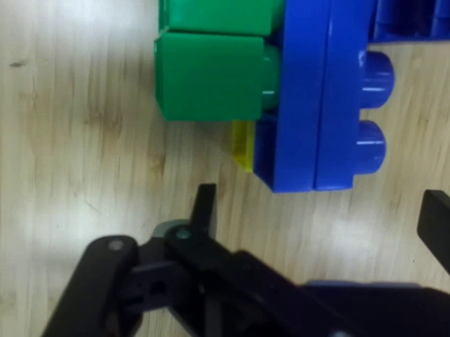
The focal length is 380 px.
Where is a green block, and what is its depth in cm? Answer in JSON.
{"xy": [215, 69], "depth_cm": 13.2}
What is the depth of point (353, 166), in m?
0.16
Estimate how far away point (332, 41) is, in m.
0.14
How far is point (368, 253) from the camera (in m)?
0.26
